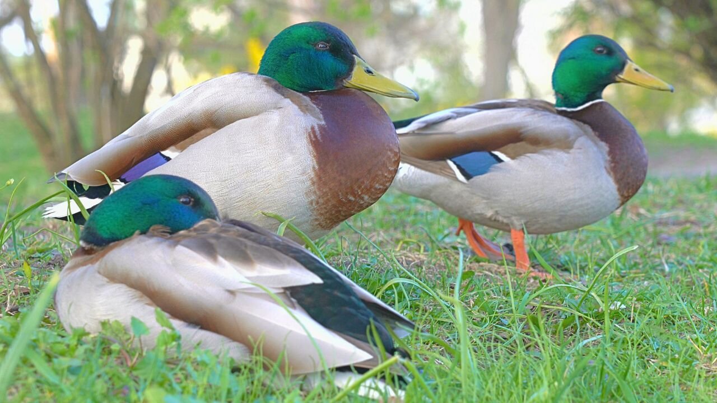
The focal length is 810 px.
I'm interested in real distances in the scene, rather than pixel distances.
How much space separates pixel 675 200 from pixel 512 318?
3380 mm

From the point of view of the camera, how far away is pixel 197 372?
6.25ft

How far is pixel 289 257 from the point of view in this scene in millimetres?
2051

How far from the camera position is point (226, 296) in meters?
1.91

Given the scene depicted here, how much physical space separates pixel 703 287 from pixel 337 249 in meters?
1.51

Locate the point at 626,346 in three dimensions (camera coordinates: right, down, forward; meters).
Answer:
(0.82, 0.44, 2.46)

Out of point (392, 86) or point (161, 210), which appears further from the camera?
point (392, 86)

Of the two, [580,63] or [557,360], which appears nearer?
[557,360]

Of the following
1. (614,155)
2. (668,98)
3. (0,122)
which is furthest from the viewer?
(668,98)

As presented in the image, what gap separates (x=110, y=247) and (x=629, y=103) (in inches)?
771

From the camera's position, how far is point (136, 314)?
1.98 meters

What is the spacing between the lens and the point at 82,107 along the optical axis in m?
18.4

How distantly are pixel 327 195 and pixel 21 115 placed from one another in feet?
21.2

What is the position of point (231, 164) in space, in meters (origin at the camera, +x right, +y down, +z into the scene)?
(-0.43, -0.12, 2.70)

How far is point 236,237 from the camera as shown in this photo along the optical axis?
208 cm

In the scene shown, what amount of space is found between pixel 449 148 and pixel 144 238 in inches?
76.2

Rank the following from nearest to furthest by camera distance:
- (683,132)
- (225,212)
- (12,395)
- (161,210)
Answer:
(12,395), (161,210), (225,212), (683,132)

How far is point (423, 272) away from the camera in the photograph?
3215 millimetres

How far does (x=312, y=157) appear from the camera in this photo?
2719 millimetres

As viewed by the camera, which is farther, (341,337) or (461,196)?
(461,196)

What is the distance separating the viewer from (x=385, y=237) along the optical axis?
13.2 feet

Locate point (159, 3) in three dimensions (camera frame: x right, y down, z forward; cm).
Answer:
(-212, -212, 862)

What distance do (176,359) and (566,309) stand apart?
1309 mm
